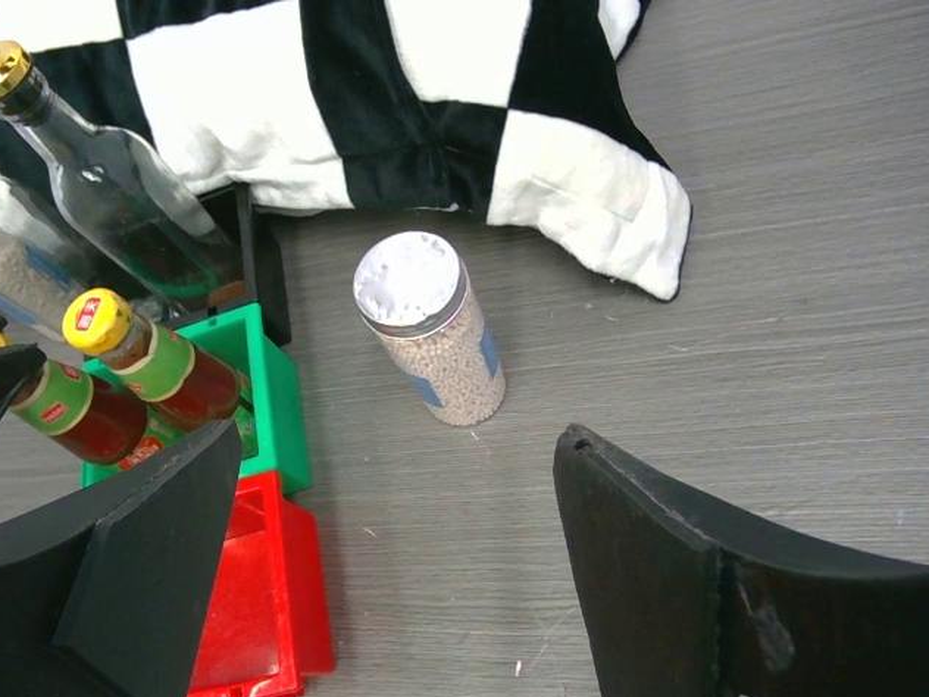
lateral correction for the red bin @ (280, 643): left 6 centimeters
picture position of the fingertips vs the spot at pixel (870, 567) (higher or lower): higher
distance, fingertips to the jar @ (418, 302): 17 centimeters
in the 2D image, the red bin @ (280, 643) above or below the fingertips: below
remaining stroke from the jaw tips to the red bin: 2 centimeters
